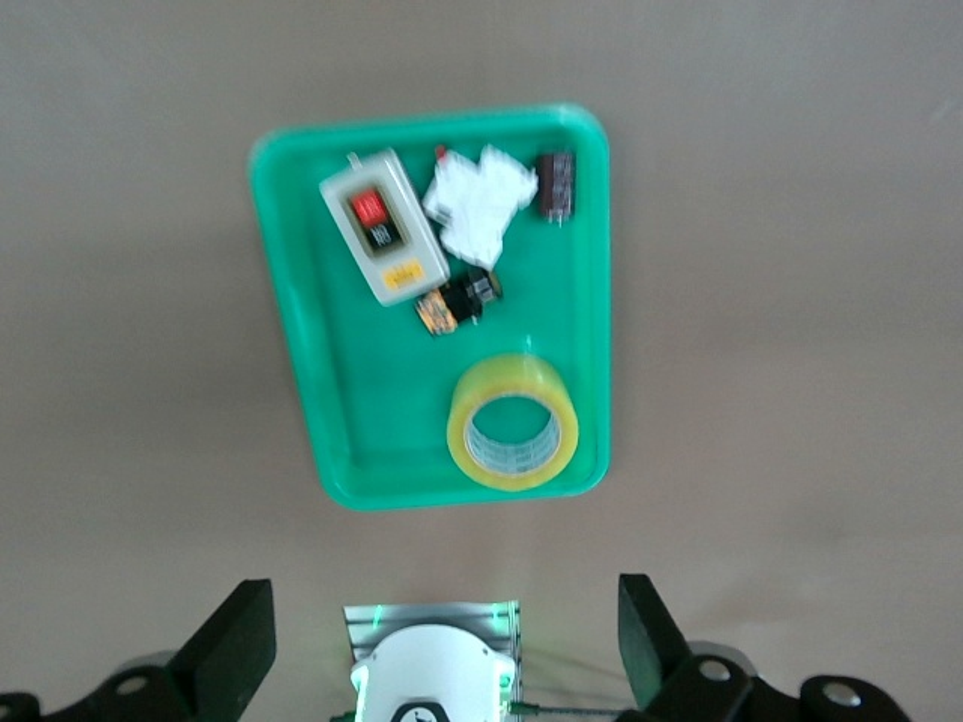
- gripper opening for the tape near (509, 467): 11 centimeters
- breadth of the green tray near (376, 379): 27 centimeters
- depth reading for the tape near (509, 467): 52 centimeters
